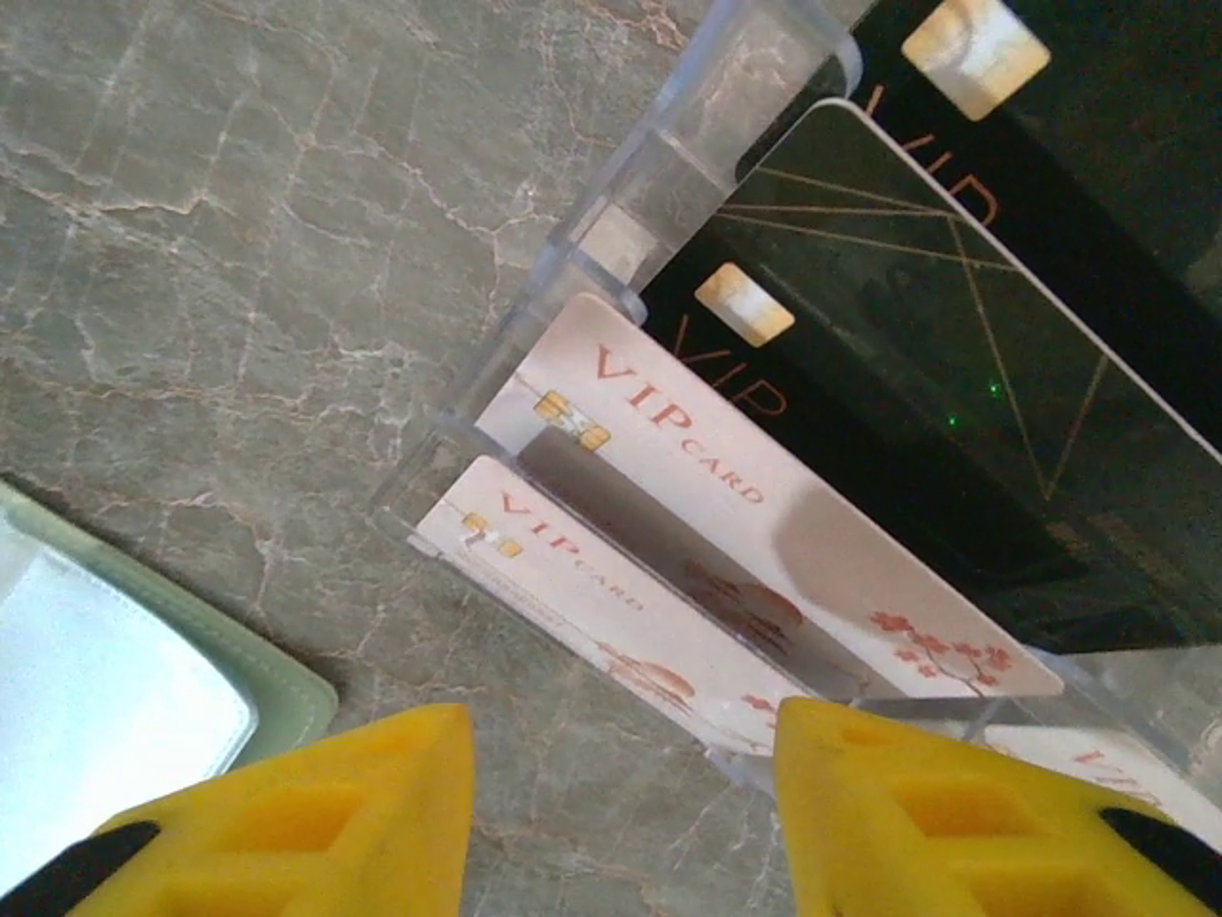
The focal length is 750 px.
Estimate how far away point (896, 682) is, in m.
0.120
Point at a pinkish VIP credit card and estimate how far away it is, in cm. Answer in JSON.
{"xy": [884, 629], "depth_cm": 11.0}
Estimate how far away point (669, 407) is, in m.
0.096
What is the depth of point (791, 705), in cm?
8.6
